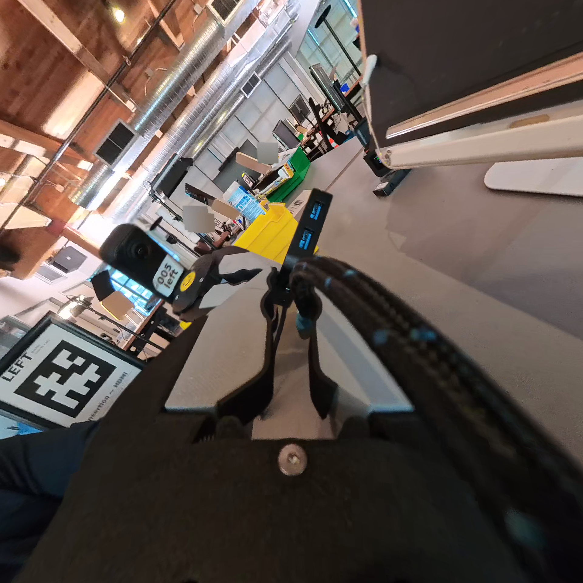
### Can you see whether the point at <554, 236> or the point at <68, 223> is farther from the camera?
The point at <68, 223>

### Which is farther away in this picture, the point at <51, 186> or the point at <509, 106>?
The point at <51, 186>

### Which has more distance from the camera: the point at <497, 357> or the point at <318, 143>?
The point at <318, 143>

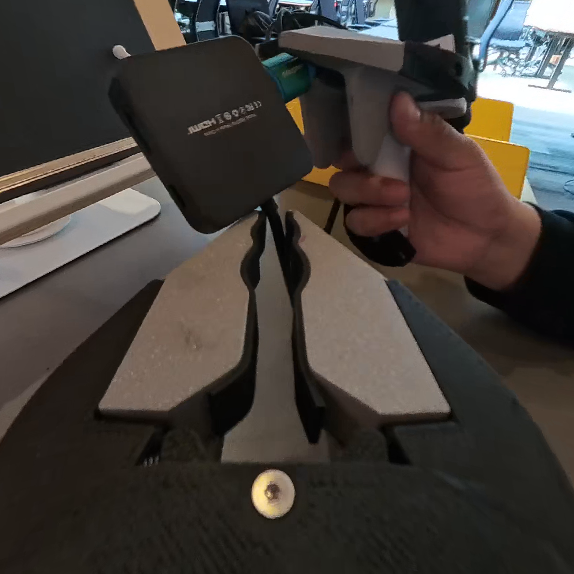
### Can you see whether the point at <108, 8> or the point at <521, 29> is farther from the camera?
The point at <521, 29>

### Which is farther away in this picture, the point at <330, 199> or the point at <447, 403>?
The point at <330, 199>

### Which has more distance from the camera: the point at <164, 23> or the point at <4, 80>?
The point at <164, 23>

